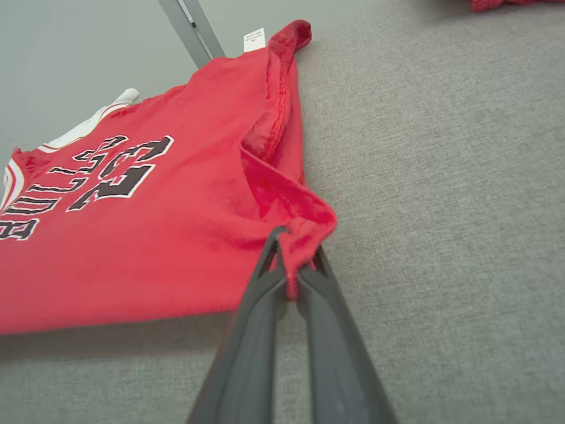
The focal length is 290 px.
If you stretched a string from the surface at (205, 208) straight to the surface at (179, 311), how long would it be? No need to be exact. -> 2 inches
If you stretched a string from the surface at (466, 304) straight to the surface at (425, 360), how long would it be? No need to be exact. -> 1 inch
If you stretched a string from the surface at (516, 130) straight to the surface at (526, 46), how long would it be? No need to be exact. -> 4 inches
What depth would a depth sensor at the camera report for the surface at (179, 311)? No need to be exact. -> 5 inches
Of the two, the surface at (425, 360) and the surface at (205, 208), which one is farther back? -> the surface at (205, 208)
